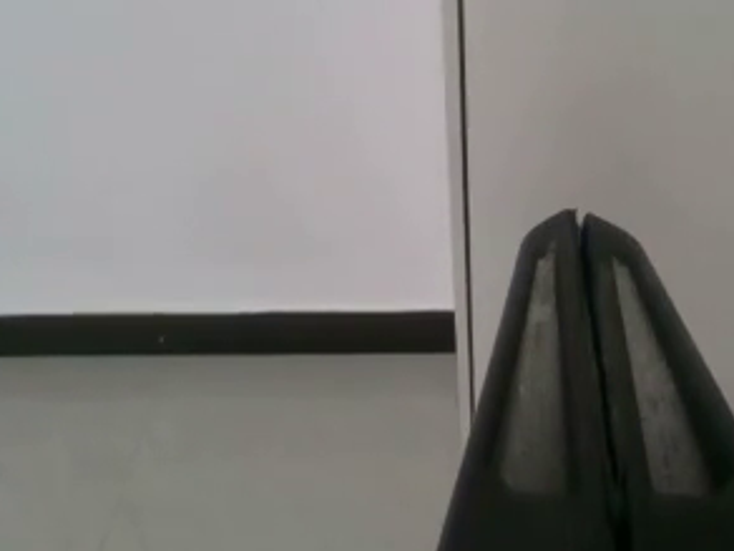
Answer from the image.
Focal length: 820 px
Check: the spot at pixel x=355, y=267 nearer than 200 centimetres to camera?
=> Yes
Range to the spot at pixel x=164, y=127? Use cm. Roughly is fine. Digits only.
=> 81
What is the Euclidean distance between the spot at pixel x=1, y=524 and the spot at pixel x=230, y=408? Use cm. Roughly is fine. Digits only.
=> 24
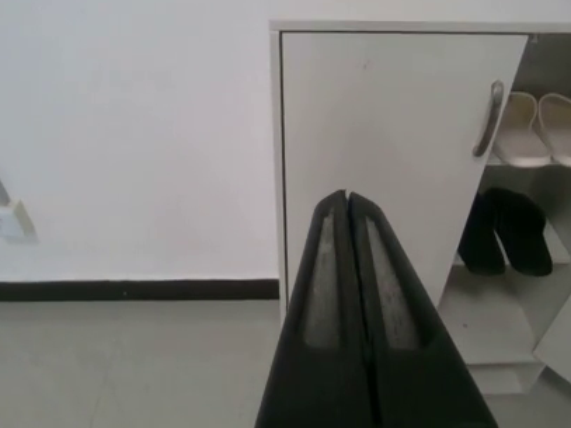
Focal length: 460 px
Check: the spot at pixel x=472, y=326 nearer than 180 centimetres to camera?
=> Yes
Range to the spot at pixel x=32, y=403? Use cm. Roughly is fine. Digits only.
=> 89
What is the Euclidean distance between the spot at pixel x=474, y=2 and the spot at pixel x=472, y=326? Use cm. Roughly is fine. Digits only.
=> 61
